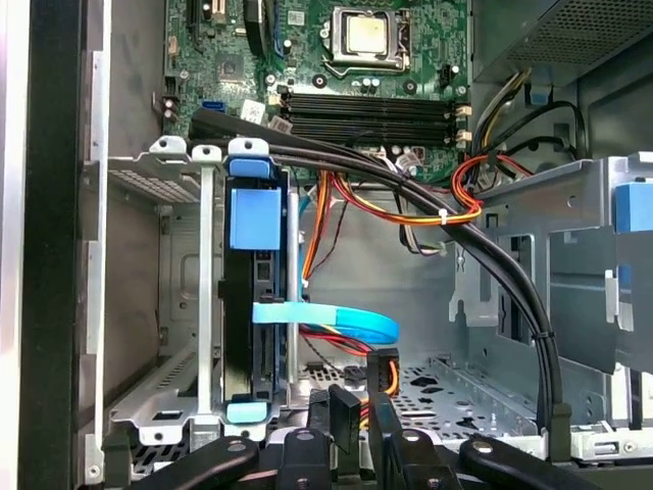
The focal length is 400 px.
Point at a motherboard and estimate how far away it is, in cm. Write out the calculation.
Position in the image: (365, 76)
Edges: (165, 90), (466, 90)
Apparent size = 466 - 165 = 301 px
True size ~ 24.2 cm
Depth = focal length * true size / apparent size = 400 * 24.2 / 301 = 32.2 cm
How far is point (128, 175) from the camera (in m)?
0.203
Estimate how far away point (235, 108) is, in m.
0.317
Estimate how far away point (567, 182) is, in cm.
22.0
